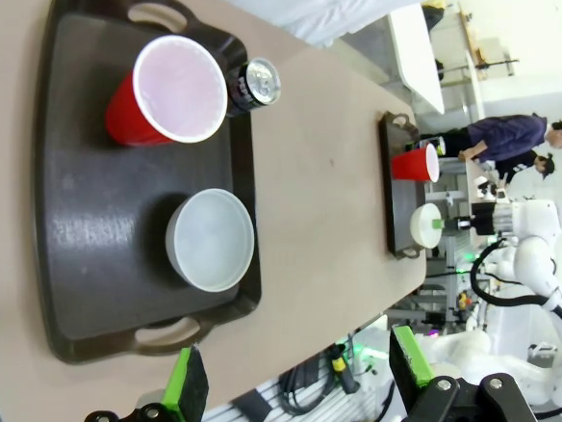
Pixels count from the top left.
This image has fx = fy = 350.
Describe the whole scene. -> A light-coloured table holds two dark trays with handles, each with a red cup and a white bowl, and a dark can stands by the cup on the nearer one. The gripper's green-padded fingers show at the bottom edge, and a white robot arm works at the farther tray. People, cables and other equipment are visible in the background, which looks like a lab or workshop.
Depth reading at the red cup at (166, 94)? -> 34.8 cm.
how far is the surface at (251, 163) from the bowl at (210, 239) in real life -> 11.9 cm.
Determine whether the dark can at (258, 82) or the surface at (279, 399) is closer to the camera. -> The dark can at (258, 82).
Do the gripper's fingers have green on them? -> Yes, the fingers have green pads.
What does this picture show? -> A robot gripper's view of a table with dark trays holding red cups and white bowls, with another robot arm and people in the background.
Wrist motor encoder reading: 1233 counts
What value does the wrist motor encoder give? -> 1233 counts
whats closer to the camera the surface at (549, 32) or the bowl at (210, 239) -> The bowl at (210, 239).
